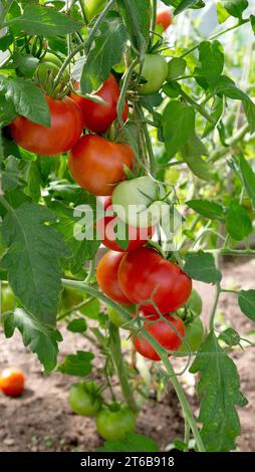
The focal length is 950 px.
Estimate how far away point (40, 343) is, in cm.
116.3
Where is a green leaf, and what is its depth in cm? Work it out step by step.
Pixel: (218, 396)
Opposite edges: (212, 331), (223, 451)
Size in pixels = √((223 − 212)² + (451 − 331)²) = 121 px
True size ≈ 14.6 cm
Depth = focal length × true size ÷ size in pixels = 950 × 14.6 ÷ 121 = 114.6 cm
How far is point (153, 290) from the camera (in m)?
1.149
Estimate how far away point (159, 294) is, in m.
1.154
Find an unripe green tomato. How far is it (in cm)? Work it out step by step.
Pixel: (153, 73)
Opposite edges: (148, 94), (158, 54)
Size in pixels = √((158 − 148)² + (94 − 54)²) = 41 px
True size ≈ 4.7 cm
Depth = focal length × true size ÷ size in pixels = 950 × 4.7 ÷ 41 = 108.9 cm
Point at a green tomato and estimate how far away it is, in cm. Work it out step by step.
Pixel: (140, 202)
Opposite edges: (112, 193), (168, 212)
Size in pixels = √((168 − 112)² + (212 − 193)²) = 59 px
True size ≈ 6.3 cm
Depth = focal length × true size ÷ size in pixels = 950 × 6.3 ÷ 59 = 101.4 cm
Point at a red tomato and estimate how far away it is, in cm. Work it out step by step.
Pixel: (53, 134)
Opposite edges: (15, 142), (81, 116)
Size in pixels = √((81 − 15)² + (142 − 116)²) = 71 px
True size ≈ 7.7 cm
Depth = focal length × true size ÷ size in pixels = 950 × 7.7 ÷ 71 = 103.0 cm
